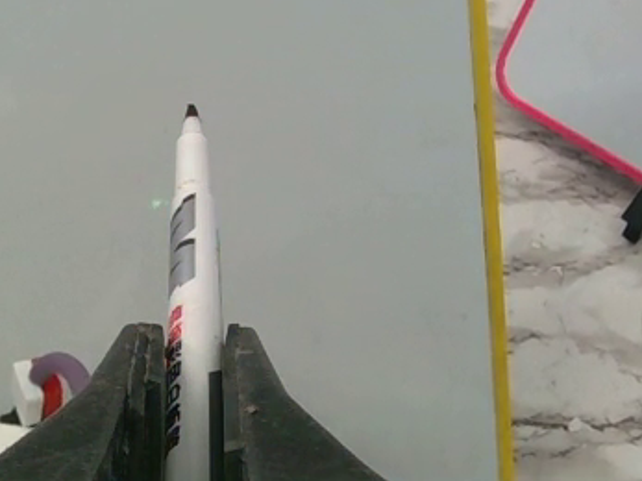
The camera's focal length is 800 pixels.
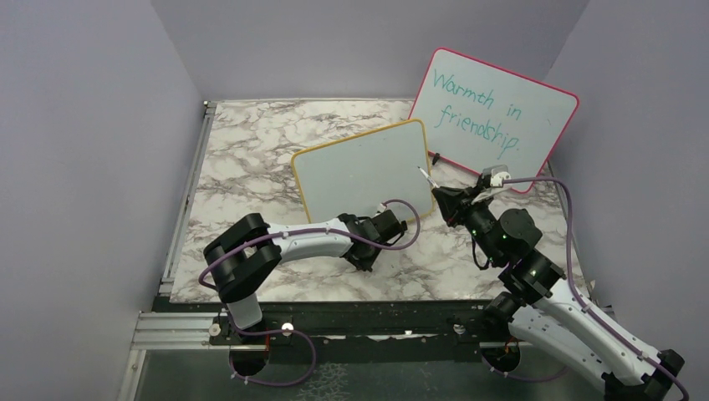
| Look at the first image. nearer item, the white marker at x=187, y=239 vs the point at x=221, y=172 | the white marker at x=187, y=239 |
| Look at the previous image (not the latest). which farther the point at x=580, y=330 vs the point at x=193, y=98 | the point at x=580, y=330 |
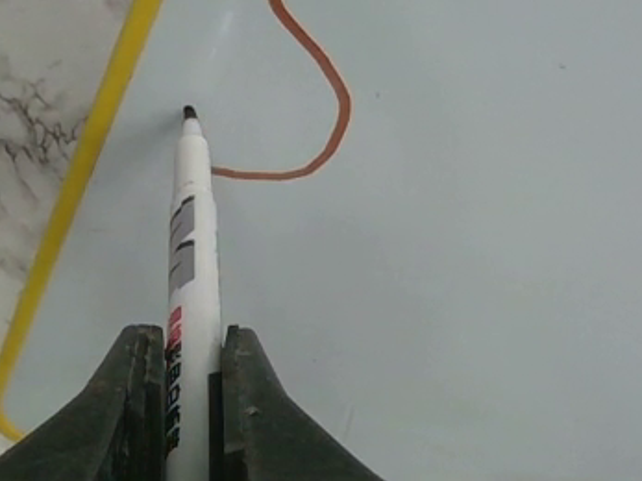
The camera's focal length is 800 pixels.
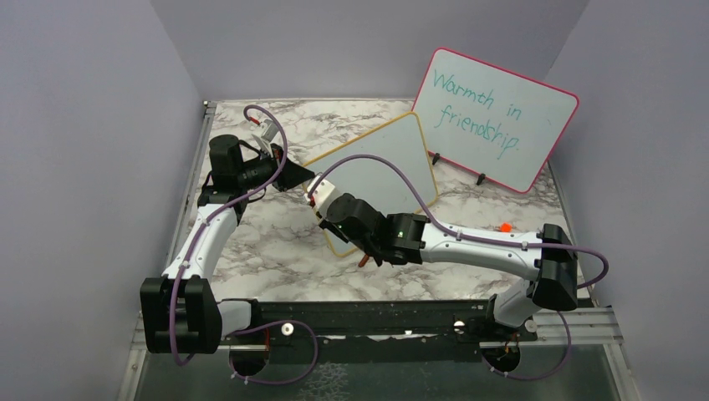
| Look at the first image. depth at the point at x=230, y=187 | 325 millimetres |
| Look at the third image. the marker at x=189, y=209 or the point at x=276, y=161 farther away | the point at x=276, y=161 |
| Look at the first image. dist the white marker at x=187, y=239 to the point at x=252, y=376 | 51 millimetres |
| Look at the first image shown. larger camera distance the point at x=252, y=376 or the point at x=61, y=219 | the point at x=61, y=219 |
